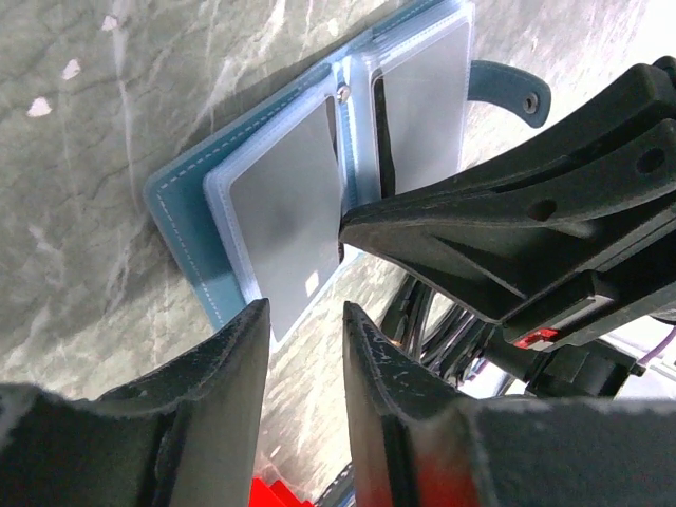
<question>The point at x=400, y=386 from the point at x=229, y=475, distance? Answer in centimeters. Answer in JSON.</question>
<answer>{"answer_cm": 3.5}</answer>
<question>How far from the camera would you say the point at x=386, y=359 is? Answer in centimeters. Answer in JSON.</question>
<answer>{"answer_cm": 9.4}</answer>
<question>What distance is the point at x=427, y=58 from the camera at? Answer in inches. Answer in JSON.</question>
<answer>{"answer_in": 6.7}</answer>
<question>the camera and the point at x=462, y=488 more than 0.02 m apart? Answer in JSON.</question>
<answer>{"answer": true}</answer>
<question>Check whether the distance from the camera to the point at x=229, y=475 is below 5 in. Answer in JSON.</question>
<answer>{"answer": true}</answer>
